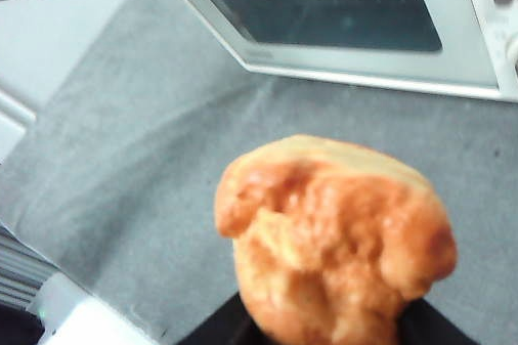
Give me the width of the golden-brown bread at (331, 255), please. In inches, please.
1.7 inches
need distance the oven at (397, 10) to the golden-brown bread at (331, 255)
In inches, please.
11.1 inches
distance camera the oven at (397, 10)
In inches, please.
13.0 inches
